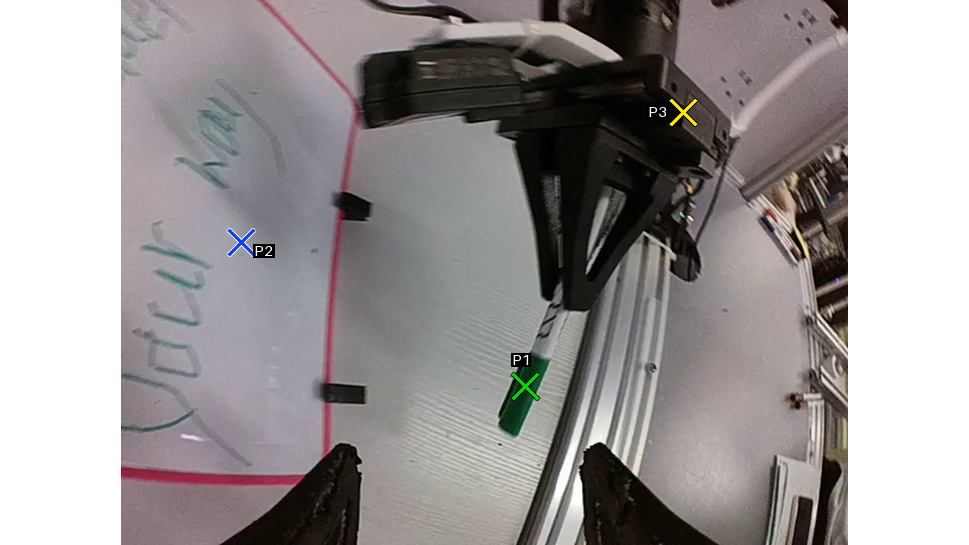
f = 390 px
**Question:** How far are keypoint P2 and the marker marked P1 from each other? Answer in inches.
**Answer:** 7.1 in.

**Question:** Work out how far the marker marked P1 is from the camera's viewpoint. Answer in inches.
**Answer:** 6.9 in.

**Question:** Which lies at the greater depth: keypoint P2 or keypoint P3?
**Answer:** Keypoint P2.

